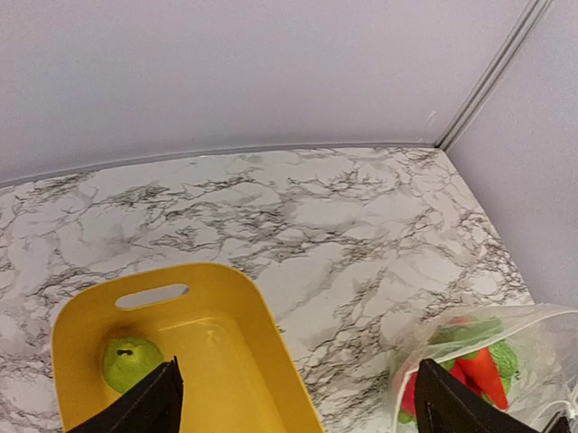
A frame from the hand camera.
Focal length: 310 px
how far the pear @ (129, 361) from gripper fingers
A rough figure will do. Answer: About 0.22 m straight-line.
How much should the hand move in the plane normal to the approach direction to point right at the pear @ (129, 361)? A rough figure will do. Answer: Move the gripper 0.15 m left and 0.13 m down.
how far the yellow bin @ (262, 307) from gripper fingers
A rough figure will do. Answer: About 0.19 m straight-line.
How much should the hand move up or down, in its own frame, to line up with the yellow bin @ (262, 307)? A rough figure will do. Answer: Move 0.10 m down.
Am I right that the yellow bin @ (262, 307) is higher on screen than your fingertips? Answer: Yes.
